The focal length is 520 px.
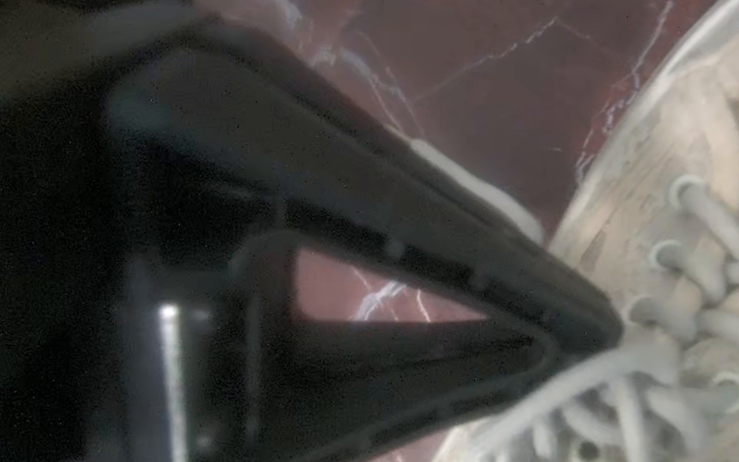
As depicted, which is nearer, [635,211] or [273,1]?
[635,211]

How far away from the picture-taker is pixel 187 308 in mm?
67

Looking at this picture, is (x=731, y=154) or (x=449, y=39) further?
(x=449, y=39)

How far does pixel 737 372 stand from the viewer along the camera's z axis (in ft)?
0.306

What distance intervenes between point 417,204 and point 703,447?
7.8 cm

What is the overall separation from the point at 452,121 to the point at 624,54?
0.071 m

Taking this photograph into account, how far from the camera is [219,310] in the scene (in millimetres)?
70

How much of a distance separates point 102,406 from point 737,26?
0.457 feet

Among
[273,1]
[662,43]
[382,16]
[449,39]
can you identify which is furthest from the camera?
[273,1]

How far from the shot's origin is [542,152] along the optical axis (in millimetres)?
188

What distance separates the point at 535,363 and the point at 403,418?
25 millimetres

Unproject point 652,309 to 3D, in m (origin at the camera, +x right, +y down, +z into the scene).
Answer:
(0.061, 0.015, 0.100)

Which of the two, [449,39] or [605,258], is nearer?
[605,258]

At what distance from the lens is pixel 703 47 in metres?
0.116

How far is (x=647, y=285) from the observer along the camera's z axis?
107 mm

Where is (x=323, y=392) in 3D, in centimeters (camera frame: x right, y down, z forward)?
(-0.8, 2.7, 9.6)

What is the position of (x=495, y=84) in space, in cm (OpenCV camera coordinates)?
(5.0, -5.2, 20.5)

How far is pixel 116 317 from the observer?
6.7 centimetres

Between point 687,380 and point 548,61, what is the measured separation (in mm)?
130

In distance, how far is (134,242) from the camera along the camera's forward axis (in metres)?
0.063

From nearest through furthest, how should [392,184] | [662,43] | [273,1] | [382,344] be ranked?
[392,184] → [382,344] → [662,43] → [273,1]

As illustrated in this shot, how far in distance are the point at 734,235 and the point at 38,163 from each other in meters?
0.115

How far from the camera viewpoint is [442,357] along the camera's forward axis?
96 millimetres
